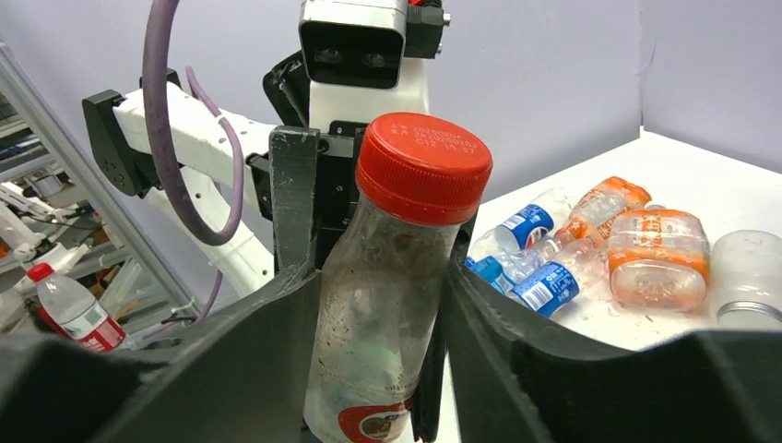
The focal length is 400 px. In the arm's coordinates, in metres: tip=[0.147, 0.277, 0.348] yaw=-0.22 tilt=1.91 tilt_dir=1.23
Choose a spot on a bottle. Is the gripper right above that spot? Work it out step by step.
Bottle: pixel (386, 305)
Spot straight below the gripper: below the image
Error right in the image ≈ 0.002 m
Error up in the image ≈ -0.019 m (measured in the arm's xy plane; from this camera angle, the point appears above the landing spot)
Image right, in the arm's axes = (cos(yaw), sin(yaw)) = (cos(-0.22), sin(-0.22)) = (0.976, -0.218)
Image up, in the arm's axes = (-sin(yaw), cos(yaw)) = (0.218, 0.976)
Move = error right × image right + error up × image up = 0.002 × (0.976, -0.218) + (-0.019) × (0.218, 0.976) = (-0.002, -0.019) m
New position = tip + move = (0.147, 0.277) + (-0.002, -0.019) = (0.145, 0.258) m
Distance to move = √((-0.002)² + (-0.019)²) = 0.019 m
Lined up (within 0.02 m)? 0.019 < 0.02, so yes
